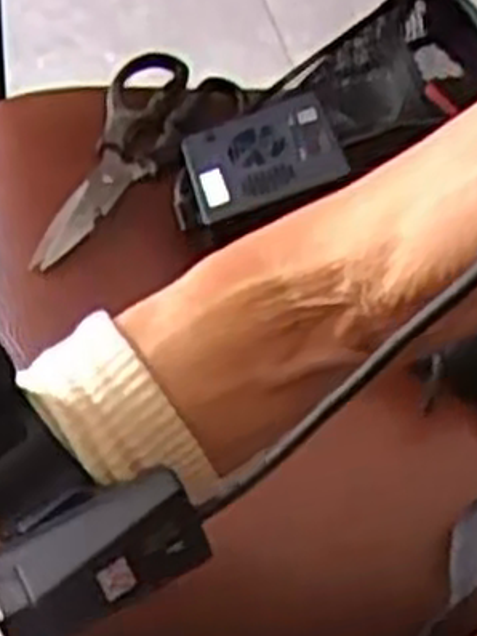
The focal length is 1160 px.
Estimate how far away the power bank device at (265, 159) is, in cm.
61.0
